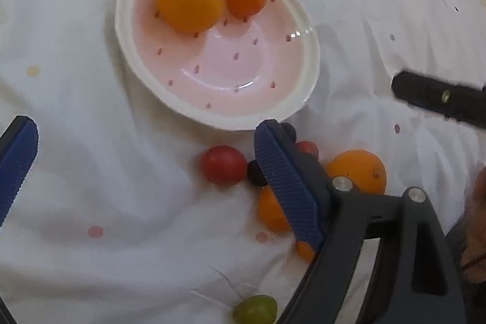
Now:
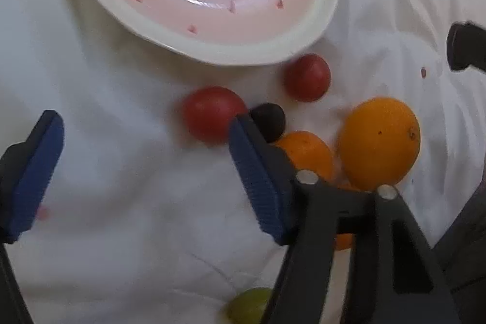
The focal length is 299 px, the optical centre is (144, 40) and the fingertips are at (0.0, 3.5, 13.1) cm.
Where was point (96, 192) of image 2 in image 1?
[138, 220]
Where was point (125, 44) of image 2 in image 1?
[161, 116]
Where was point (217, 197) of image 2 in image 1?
[225, 225]
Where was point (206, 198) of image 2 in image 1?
[217, 225]
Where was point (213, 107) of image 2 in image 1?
[222, 160]
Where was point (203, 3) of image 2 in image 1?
[216, 87]
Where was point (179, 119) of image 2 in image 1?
[198, 169]
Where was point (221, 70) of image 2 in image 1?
[229, 134]
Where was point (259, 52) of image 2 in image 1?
[256, 120]
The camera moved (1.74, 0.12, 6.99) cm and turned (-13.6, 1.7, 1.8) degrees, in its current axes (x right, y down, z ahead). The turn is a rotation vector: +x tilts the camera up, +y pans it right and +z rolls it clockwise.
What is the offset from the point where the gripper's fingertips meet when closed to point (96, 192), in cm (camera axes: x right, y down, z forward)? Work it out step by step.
Match in image 1: (138, 220)
Lens distortion: too large to triangulate
Depth ≈ 13.6 cm
Right of the camera ≈ -2.5 cm
Down from the camera ≈ 7.7 cm
Offset = (right, down, depth) - fingertips = (-2.5, 7.7, 13.6) - (0.0, 3.5, 13.1) = (-2.5, 4.2, 0.5) cm
Would closing now pinch that exact spot? no
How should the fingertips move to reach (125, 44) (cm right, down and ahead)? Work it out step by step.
Match in image 1: (161, 116)
Lens distortion: small
With the camera's turn undone = (161, 116) rotated by (13.6, -1.7, -1.8) degrees = (153, 43)
Disparity in x = 153 - 125 = 28 px
Pixels from centre = 153 - 144 = 9 px
Depth = (focal length × move right - pixels from centre × move ahead) / disparity = (299 × 1.74 - 9 × 6.99) / 28 = (520.26 - 62.91) / 28 = 457.35 / 28 = 16.3 cm
Right of the camera = (x - centre x) × depth / focal length = (125 - 144) × 16.3 / 299 = -1.0 cm
Down from the camera = (y - centre y) × depth / focal length = (44 - 40) × 16.3 / 299 = 0.2 cm
Offset = (right, down, depth) - fingertips = (-1.0, 0.2, 16.3) - (0.0, 3.5, 13.1) = (-1.0, -3.3, 3.2) cm
Would closing now pinch that exact spot? no
